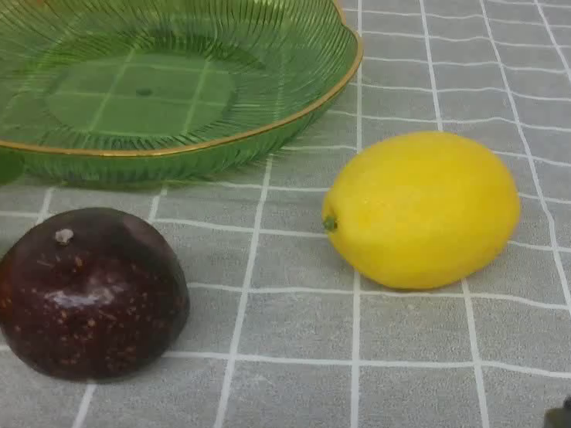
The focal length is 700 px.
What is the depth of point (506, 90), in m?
0.470
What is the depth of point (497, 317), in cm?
30.9
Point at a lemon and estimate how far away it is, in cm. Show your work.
Location: (421, 208)
Edge pixels: (341, 254), (504, 164)
Apparent size = √((504 - 341)² + (254 - 164)²) = 186 px
Physical size ≈ 7.9 cm
Distance = focal length × physical size / apparent size = 700 × 7.9 / 186 = 29.7 cm
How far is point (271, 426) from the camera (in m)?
0.257
